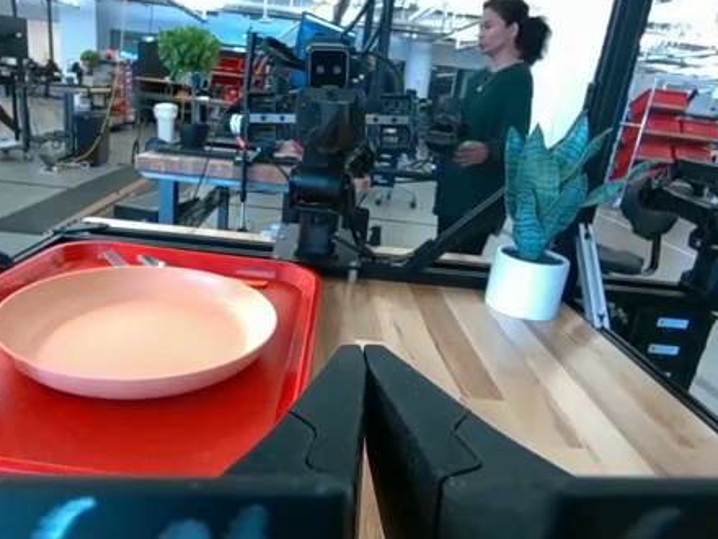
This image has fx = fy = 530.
Is the camera closer to the spot at pixel (48, 85) than to the spot at pixel (23, 369)? Return a boolean. False
Guess how far the spot at pixel (226, 397) is from the lens. About 426 mm.
So which is further, the spot at pixel (633, 62) or the spot at pixel (131, 306)? My answer is the spot at pixel (633, 62).
